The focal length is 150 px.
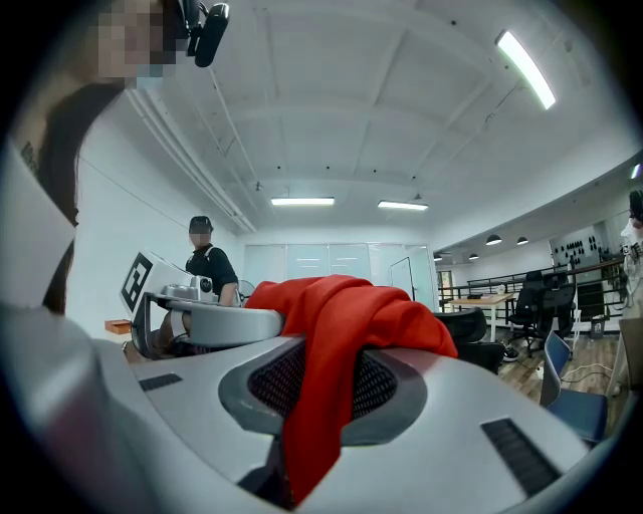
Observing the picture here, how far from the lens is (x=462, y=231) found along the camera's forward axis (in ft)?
10.58

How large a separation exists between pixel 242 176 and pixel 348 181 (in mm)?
2451

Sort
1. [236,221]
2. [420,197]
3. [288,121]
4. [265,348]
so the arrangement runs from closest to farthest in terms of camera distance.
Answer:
[265,348], [288,121], [420,197], [236,221]

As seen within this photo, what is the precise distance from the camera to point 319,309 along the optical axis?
0.10 meters

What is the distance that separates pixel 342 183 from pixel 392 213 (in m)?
1.90

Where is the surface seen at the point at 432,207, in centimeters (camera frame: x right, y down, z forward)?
(348.9, -160.6, 413.8)

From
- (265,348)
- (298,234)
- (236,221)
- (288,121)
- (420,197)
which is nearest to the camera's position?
(265,348)

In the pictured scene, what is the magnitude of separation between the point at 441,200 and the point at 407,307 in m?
5.41

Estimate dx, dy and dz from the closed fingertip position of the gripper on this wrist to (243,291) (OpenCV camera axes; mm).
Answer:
(-2021, 820, 3430)

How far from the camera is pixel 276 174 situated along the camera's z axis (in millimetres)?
3217

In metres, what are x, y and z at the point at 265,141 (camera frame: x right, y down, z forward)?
(-1.090, -2.187, 2.341)

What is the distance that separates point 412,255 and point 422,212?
1.48 metres

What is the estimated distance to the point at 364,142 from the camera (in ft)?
8.08

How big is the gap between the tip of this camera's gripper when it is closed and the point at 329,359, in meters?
0.03

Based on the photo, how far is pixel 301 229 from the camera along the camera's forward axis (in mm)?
4136

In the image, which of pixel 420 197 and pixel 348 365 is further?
pixel 420 197

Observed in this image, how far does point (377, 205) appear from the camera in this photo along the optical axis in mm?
4172

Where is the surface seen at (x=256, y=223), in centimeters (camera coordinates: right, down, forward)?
(-191.5, -96.9, 407.5)

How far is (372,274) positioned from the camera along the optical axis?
3969 millimetres

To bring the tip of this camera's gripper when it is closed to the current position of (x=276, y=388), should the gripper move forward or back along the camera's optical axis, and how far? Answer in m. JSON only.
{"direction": "back", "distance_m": 0.037}

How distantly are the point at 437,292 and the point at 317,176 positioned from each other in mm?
4767

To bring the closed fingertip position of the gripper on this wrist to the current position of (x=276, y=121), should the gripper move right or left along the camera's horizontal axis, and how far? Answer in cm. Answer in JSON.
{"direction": "left", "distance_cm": 78.6}

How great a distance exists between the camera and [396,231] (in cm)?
431.7

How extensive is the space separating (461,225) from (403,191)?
1.88 meters

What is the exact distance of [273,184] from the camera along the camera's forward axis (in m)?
3.37

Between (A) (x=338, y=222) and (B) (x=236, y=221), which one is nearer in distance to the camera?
(B) (x=236, y=221)

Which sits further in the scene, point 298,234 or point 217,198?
point 298,234
